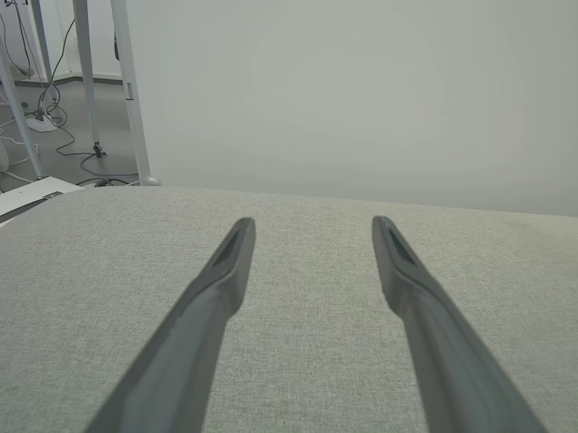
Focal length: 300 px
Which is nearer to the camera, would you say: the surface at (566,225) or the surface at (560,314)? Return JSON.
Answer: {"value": "surface at (560,314)"}
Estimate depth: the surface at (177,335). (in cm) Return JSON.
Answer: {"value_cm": 6.7}
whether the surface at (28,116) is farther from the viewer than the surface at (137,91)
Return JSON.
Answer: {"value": true}
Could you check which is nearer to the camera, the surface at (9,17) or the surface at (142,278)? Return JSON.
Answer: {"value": "surface at (142,278)"}
